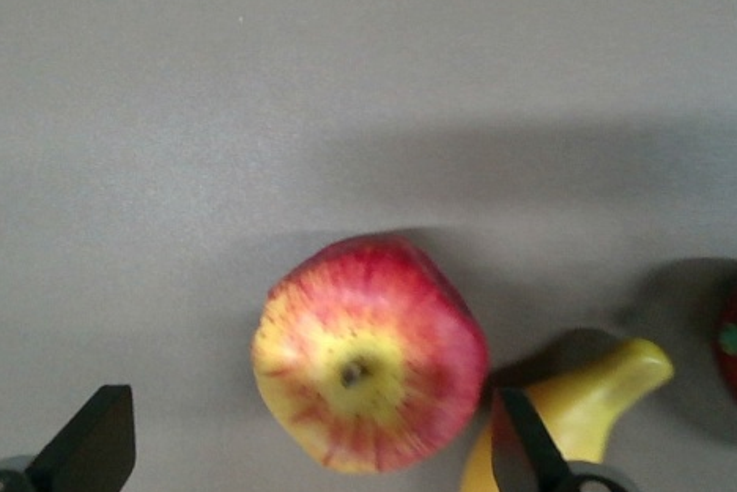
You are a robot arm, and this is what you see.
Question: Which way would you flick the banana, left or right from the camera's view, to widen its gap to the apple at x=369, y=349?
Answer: right

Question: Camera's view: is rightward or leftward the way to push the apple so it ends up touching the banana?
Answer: rightward

